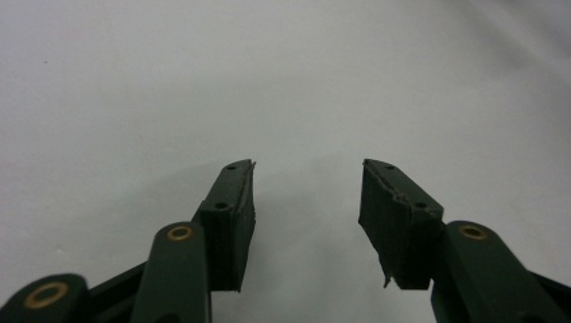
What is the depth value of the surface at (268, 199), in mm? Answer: Looks like 122 millimeters.
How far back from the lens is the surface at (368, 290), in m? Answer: Around 0.116 meters.
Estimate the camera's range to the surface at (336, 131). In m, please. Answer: The camera is 0.147 meters from the surface at (336, 131).
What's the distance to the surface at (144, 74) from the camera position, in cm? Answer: About 13.0 centimeters.
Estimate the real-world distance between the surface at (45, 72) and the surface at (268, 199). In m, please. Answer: approx 0.105 meters
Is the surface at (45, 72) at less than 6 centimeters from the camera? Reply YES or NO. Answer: NO.
